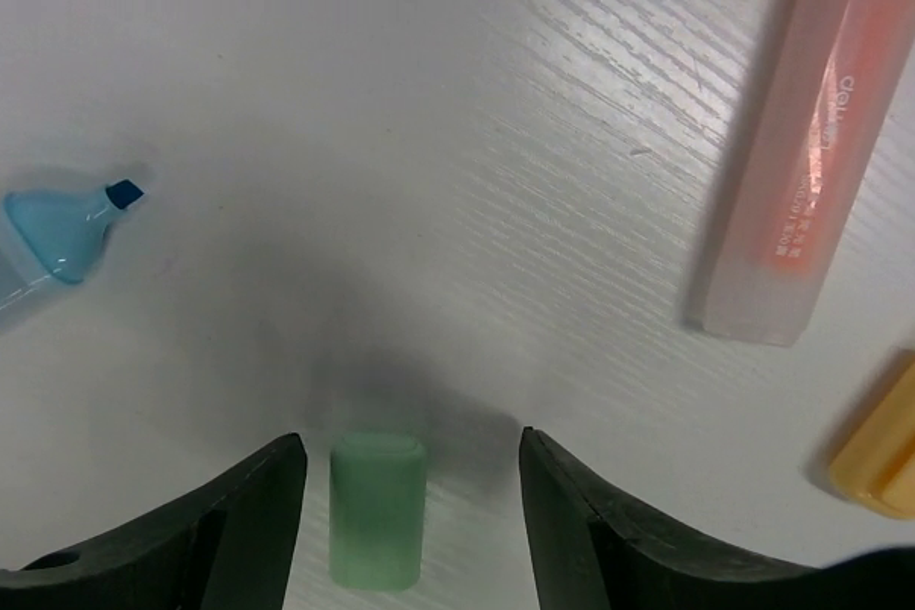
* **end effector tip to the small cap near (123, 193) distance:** 8.6 cm
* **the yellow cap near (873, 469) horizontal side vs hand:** Right
